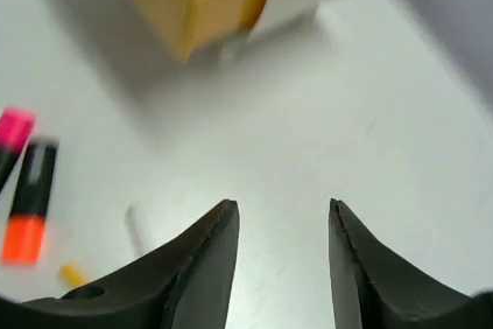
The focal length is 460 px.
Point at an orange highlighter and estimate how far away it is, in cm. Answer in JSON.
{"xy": [26, 229], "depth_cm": 35.9}
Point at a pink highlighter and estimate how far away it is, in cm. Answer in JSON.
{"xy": [5, 145], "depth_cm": 37.8}
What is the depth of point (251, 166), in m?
0.461
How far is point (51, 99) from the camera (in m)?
0.420
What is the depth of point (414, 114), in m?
0.560
